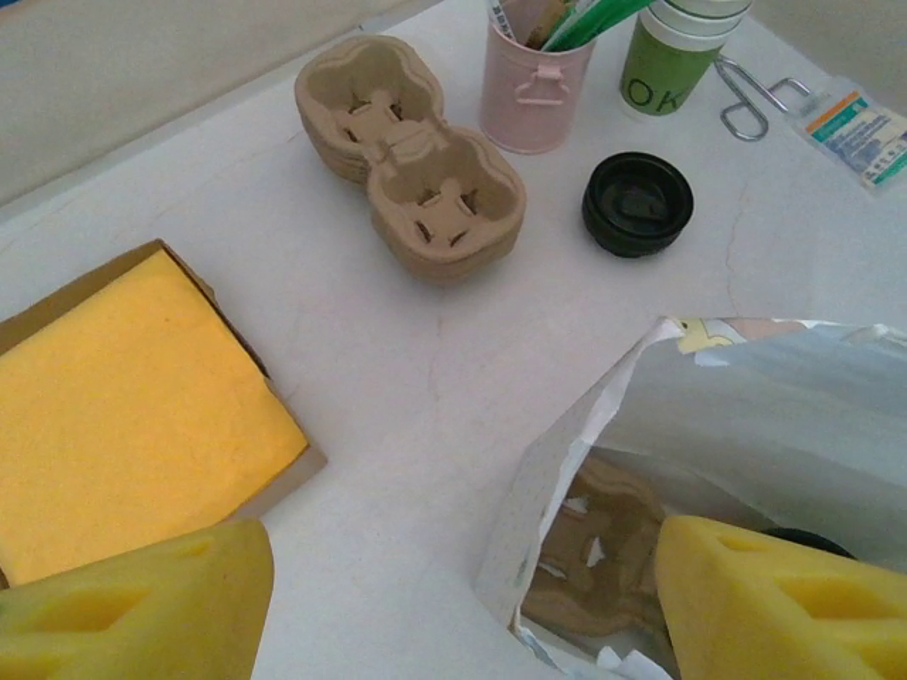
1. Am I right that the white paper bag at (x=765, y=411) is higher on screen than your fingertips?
Yes.
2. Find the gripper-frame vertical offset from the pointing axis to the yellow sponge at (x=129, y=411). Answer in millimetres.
Down by 149 millimetres.
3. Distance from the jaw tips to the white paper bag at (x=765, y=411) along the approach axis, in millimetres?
141 millimetres.
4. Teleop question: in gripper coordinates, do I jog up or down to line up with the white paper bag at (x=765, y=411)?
Down.
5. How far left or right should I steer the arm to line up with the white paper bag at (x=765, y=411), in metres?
Right by 0.137 metres.
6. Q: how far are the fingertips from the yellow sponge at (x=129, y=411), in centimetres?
38.9 centimetres.
